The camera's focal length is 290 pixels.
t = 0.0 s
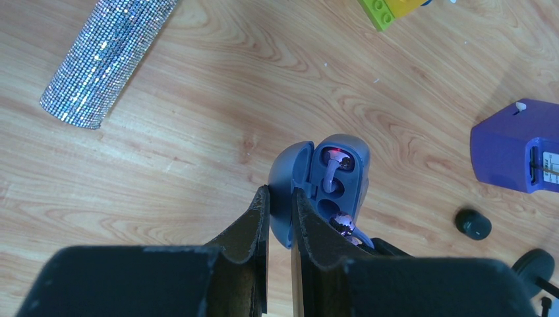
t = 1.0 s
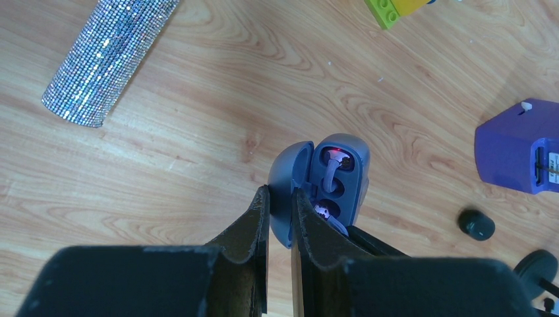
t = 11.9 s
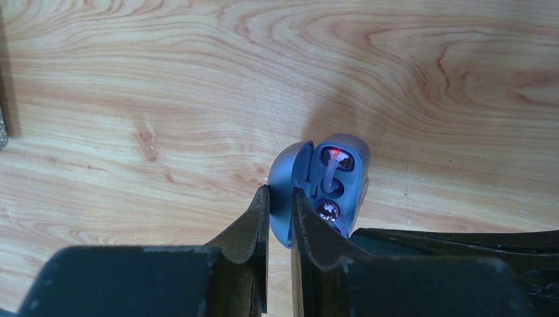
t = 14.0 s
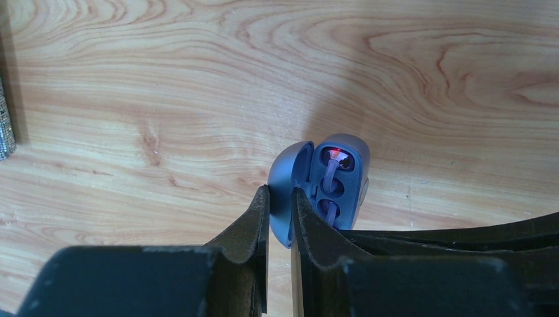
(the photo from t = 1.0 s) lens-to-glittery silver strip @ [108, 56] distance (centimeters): 20
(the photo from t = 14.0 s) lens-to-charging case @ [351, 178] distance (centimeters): 14
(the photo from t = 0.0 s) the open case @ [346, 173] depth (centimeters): 14
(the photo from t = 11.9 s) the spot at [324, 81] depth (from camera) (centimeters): 17
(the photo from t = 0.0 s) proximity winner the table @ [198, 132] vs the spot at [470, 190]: table @ [198, 132]
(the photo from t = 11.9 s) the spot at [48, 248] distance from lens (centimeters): 30
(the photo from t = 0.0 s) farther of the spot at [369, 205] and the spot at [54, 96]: spot at [369, 205]
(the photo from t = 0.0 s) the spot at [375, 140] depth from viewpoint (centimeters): 34
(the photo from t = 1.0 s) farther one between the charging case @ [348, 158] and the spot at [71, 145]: spot at [71, 145]
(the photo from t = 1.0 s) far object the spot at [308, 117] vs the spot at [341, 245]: spot at [308, 117]
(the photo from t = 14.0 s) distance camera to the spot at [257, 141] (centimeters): 20
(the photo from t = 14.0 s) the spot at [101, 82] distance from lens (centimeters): 21
